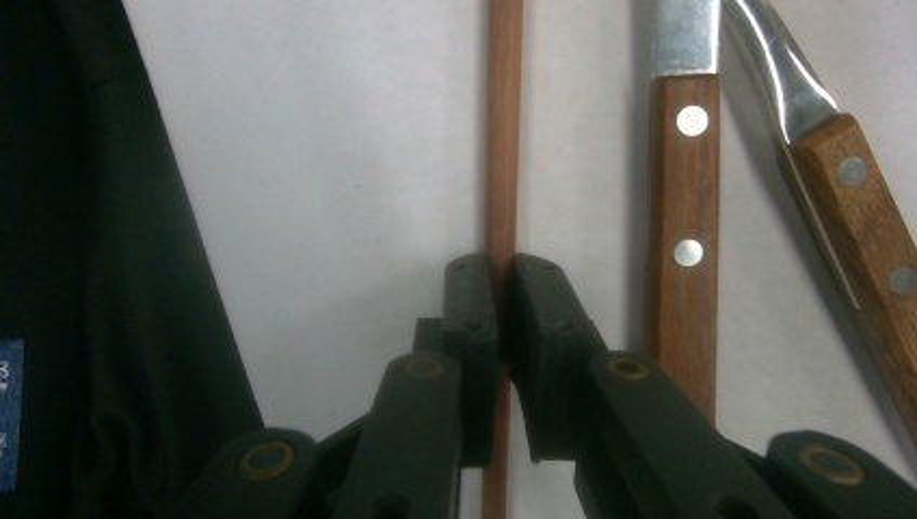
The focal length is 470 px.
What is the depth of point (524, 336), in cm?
8.0
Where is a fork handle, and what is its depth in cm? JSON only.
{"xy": [866, 217], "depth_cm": 9.8}
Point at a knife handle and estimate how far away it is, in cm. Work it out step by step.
Position in the image: (684, 236)
Endpoints: (650, 247), (717, 248)
Size in pixels = sqrt((717 - 650)^2 + (248 - 247)^2) = 67 px
True size: about 1.4 cm
Distance from the camera = focal length * true size / size in pixels = 470 * 1.4 / 67 = 9.8 cm
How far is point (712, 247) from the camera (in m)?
0.099
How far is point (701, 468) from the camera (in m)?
0.048
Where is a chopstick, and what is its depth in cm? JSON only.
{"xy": [502, 130], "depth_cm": 10.4}
